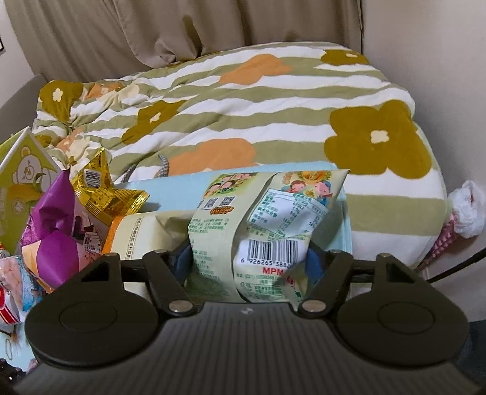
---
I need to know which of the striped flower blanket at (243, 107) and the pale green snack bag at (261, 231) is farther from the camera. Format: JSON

{"estimate": "striped flower blanket"}

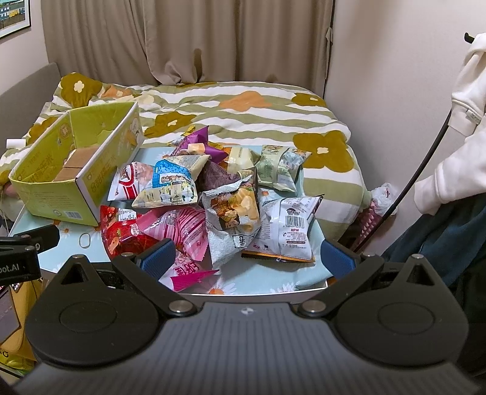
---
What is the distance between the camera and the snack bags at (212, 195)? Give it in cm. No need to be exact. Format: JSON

{"estimate_cm": 29}

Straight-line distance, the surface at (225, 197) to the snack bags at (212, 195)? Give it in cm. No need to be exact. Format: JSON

{"estimate_cm": 2}

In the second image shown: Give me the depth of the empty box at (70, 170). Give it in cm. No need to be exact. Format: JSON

{"estimate_cm": 47}

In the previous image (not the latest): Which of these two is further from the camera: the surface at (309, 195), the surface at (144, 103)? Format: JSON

{"estimate": "surface at (144, 103)"}

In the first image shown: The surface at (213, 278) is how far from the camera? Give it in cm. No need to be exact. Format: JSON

{"estimate_cm": 11}

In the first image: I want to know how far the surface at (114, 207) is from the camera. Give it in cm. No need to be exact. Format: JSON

{"estimate_cm": 19}

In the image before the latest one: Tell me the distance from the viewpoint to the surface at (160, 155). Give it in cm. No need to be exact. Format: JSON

{"estimate_cm": 57}

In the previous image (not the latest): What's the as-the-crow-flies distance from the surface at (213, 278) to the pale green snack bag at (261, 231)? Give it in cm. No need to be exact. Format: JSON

{"estimate_cm": 4}

